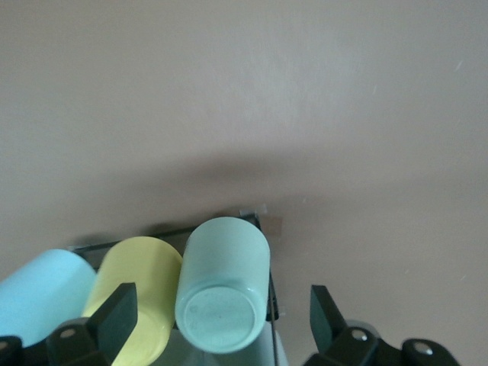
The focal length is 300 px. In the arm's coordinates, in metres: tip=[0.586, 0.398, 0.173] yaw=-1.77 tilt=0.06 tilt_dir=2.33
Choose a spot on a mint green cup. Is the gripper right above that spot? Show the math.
Mint green cup: pixel (224, 276)
Going straight down, the gripper lands at: (230, 269)
Offset right in the picture ≈ -0.004 m
Offset up in the picture ≈ -0.003 m
Picture right, in the arm's axes = (cos(yaw), sin(yaw)) = (cos(-1.77), sin(-1.77)) = (-0.198, -0.980)
Picture up, in the arm's axes = (-sin(yaw), cos(yaw)) = (0.980, -0.198)
Move = offset right * picture right + offset up * picture up = -0.004 * (-0.198, -0.980) + (-0.003) * (0.980, -0.198) = (-0.002, 0.005) m
Goal = tip + move = (0.586, 0.398) + (-0.002, 0.005) = (0.584, 0.403) m
Length of the move = sqrt((-0.002)^2 + 0.005^2) = 0.005 m
Lined up (within 0.02 m)? 0.005 < 0.02, so yes
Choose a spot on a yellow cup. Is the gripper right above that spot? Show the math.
Yellow cup: pixel (148, 262)
Going straight down, the gripper lands at: (230, 269)
Offset right in the picture ≈ -0.069 m
Offset up in the picture ≈ -0.013 m (as if seen from straight overhead; perspective puts the point's pixel above the landing spot)
Picture right, in the arm's axes = (cos(yaw), sin(yaw)) = (cos(-1.77), sin(-1.77)) = (-0.198, -0.980)
Picture up, in the arm's axes = (-sin(yaw), cos(yaw)) = (0.980, -0.198)
Move = offset right * picture right + offset up * picture up = -0.069 * (-0.198, -0.980) + (-0.013) * (0.980, -0.198) = (0.001, 0.070) m
Goal = tip + move = (0.586, 0.398) + (0.001, 0.070) = (0.587, 0.468) m
Length of the move = sqrt(0.001^2 + 0.070^2) = 0.070 m
Lined up (within 0.02 m)? 0.070 >= 0.02, so no
